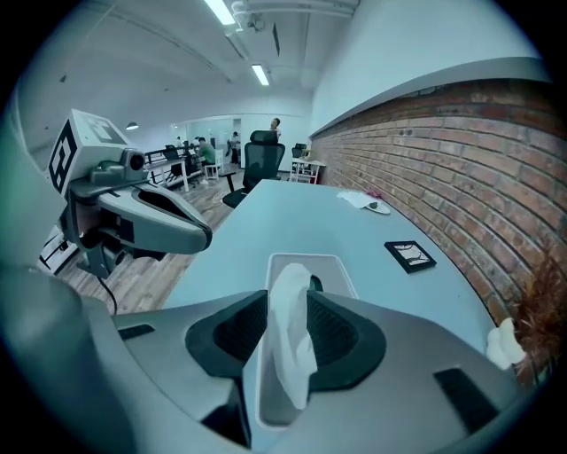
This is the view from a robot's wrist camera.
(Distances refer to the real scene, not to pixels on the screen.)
The distance separating the spot at pixel 247,218 and the spot at pixel 351,224 is roughly 0.345 meters.
Measured point to point, the spot at pixel 290,141 and the spot at pixel 384,236 are 4.607 meters apart.
The spot at pixel 201,169 and the spot at pixel 284,167 are 2.669 meters apart.
The additional distance from the camera to the spot at pixel 290,141, beyond the spot at pixel 247,218, is 3.601 meters.
The scene depth at the spot at pixel 299,238 is 0.343 meters.
